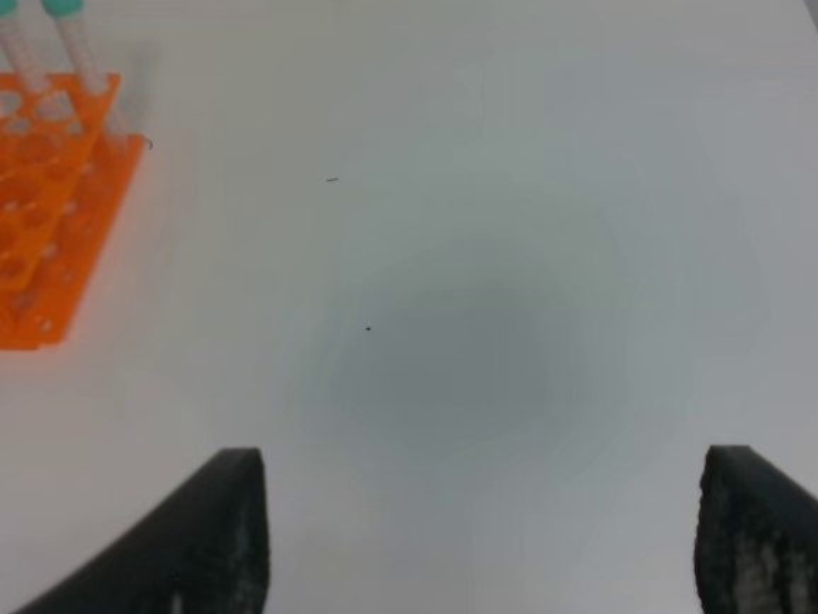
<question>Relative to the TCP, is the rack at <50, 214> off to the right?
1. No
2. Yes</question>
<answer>1. No</answer>
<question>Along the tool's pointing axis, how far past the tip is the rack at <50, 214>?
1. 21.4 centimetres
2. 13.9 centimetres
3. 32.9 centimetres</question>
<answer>3. 32.9 centimetres</answer>
